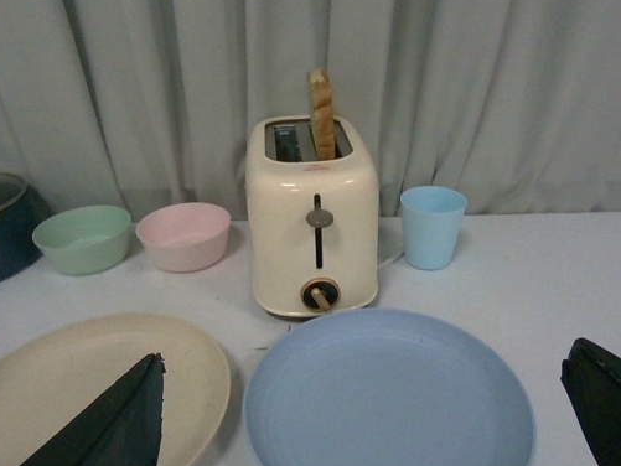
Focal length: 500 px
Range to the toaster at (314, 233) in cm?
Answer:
about 46.6 centimetres
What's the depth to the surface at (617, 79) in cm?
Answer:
about 60.4 centimetres
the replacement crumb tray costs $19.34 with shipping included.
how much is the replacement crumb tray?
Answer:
it costs $19.34 with shipping included.
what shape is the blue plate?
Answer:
round and flat
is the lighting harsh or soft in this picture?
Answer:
the lighting is soft and fairly even.
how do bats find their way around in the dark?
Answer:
most bats use echolocation, making sounds and listening for the echoes.
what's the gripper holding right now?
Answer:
nothing, it's empty
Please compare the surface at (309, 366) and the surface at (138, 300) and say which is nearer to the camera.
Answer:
the surface at (309, 366)
